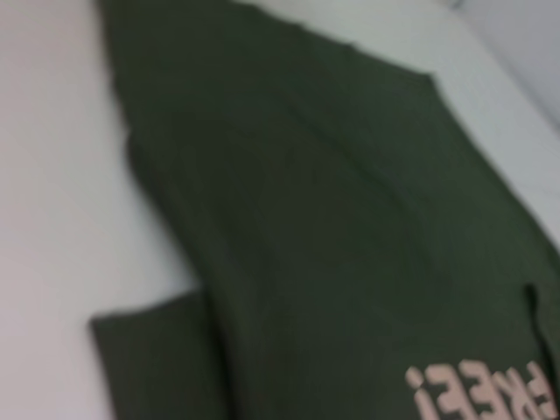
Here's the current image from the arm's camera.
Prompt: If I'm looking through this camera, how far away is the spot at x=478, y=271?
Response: 53.1 cm

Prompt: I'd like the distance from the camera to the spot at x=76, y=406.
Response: 25.9 cm

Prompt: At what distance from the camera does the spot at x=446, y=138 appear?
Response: 71.5 cm

